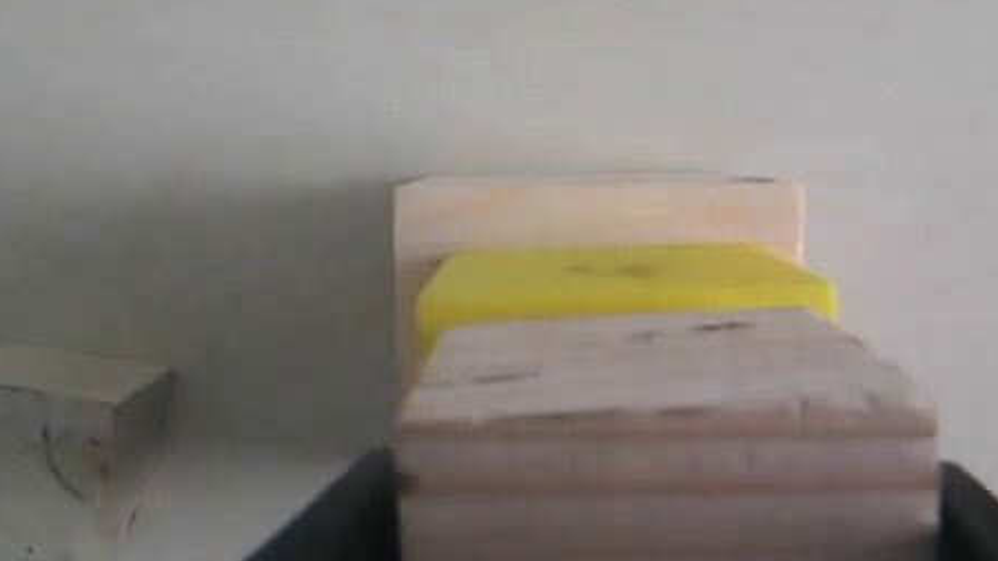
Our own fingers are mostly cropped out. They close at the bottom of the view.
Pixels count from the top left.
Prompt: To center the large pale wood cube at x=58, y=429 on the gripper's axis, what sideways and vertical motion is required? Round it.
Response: 5 inches to the left, then 2 inches down

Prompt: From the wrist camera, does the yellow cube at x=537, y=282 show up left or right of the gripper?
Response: left

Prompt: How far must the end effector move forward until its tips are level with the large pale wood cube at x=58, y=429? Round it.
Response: 4 inches

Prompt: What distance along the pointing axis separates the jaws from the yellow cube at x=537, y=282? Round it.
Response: 2 inches

